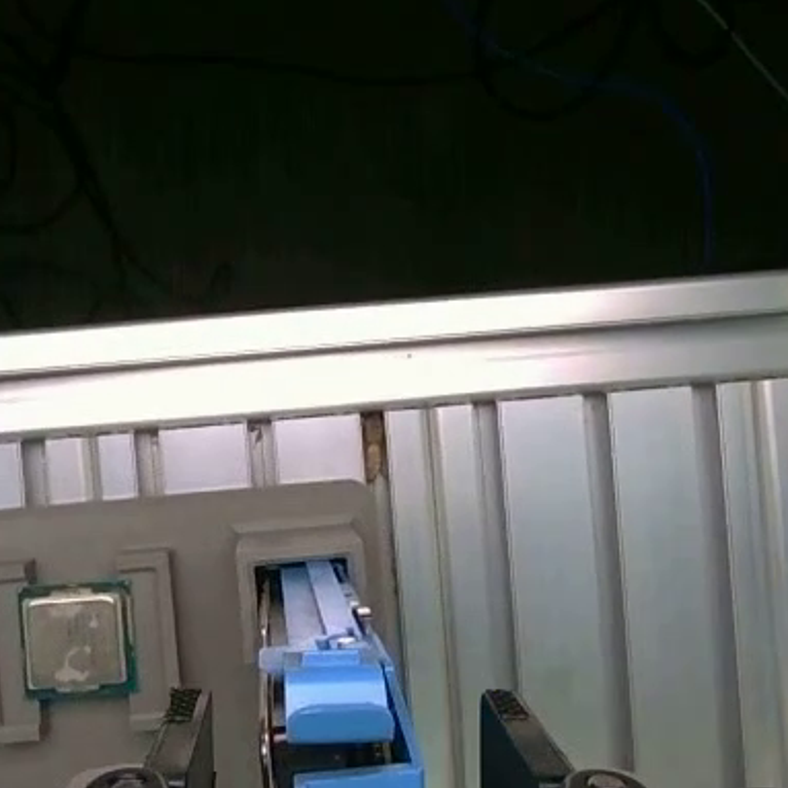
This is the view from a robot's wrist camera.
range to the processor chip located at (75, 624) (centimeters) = 26.5
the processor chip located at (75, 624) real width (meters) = 0.034
